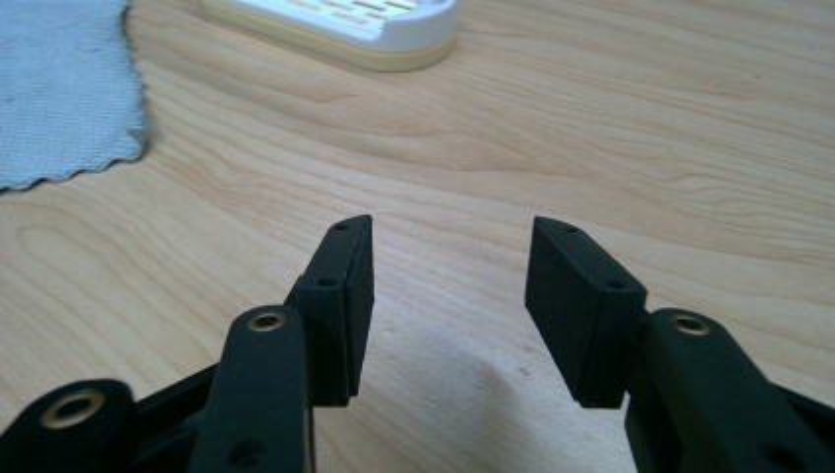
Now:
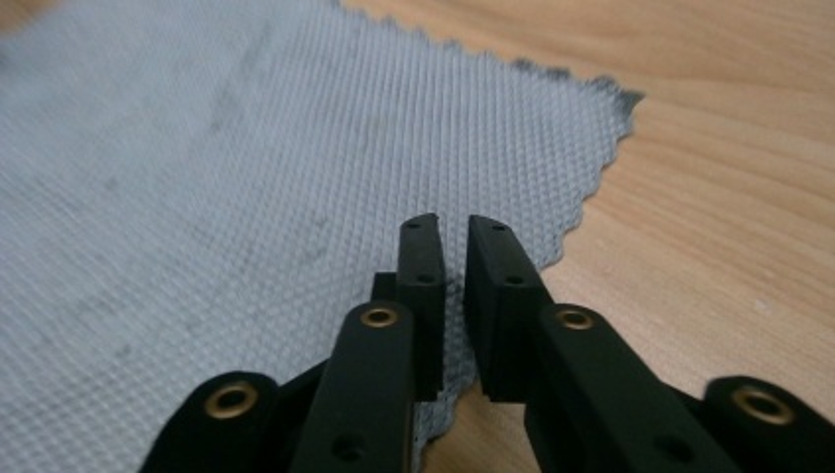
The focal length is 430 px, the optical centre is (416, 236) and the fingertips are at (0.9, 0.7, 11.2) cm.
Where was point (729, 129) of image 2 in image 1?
[511, 213]
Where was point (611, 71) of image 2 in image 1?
[417, 167]
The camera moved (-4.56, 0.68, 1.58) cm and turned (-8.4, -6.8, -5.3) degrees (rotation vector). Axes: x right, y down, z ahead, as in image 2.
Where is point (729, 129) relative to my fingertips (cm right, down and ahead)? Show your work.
Match in image 1: (511, 213)
Lens distortion: small
With the camera's turn undone = (511, 213) rotated by (8.4, 6.8, 5.3) degrees = (573, 159)
Disparity in x = 573 - 729 = -156 px
Pixels from centre = 573 - 416 = 157 px
Depth = (focal length * move right - pixels from centre * move ahead) / disparity = (430 * (-4.56) - 157 * 1.58) / (-156) = (-1960.8 - 248.06) / (-156) = -2208.86 / (-156) = 14.2 cm
Right of the camera: about 10.5 cm
Down from the camera: about -3.6 cm
Offset = (right, down, depth) - fingertips = (10.5, -3.6, 14.2) - (0.9, 0.7, 11.2) = (9.6, -4.3, 3.0) cm
Between the fingers? no
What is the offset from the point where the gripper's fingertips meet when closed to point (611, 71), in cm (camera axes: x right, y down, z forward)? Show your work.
Match in image 1: (417, 167)
Lens distortion: small
With the camera's turn undone = (417, 167) rotated by (8.4, 6.8, 5.3) degrees = (479, 102)
Disparity in x = 479 - 611 = -132 px
Pixels from centre = 479 - 416 = 63 px
Depth = (focal length * move right - pixels from centre * move ahead) / disparity = (430 * (-4.56) - 63 * 1.58) / (-132) = (-1960.8 - 99.54) / (-132) = -2060.34 / (-132) = 15.6 cm
Right of the camera = (x - centre x) * depth / focal length = (611 - 416) * 15.6 / 430 = 7.1 cm
Down from the camera = (y - centre y) * depth / focal length = (71 - 236) * 15.6 / 430 = -6.0 cm
Offset = (right, down, depth) - fingertips = (7.1, -6.0, 15.6) - (0.9, 0.7, 11.2) = (6.2, -6.7, 4.4) cm
Between the fingers? no
